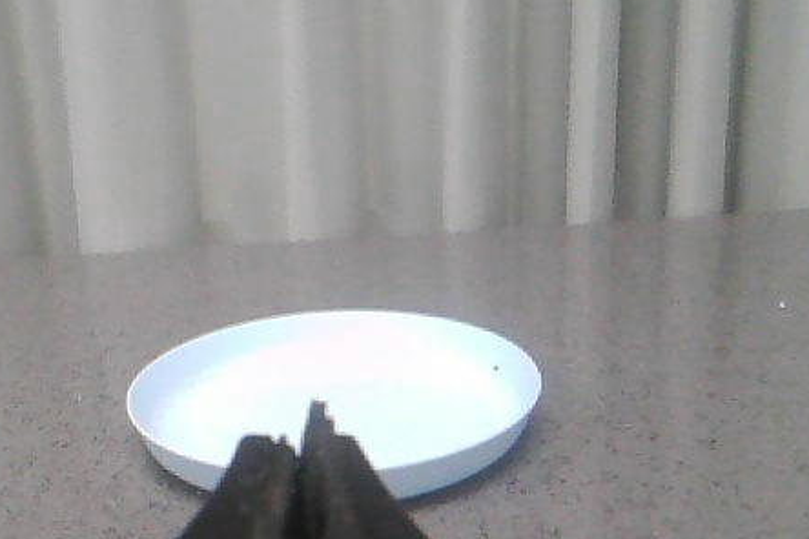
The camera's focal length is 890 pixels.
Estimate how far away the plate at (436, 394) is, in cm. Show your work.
Real size ≈ 17.8 cm
Opposite edges: (128, 393), (530, 408)
Size in pixels = √((530 − 128)² + (408 − 393)²) = 402 px
Depth = focal length × real size ÷ size in pixels = 890 × 17.8 ÷ 402 = 39.4 cm
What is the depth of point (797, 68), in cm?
73.5
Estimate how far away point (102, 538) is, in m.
0.327
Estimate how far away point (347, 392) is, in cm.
44.1
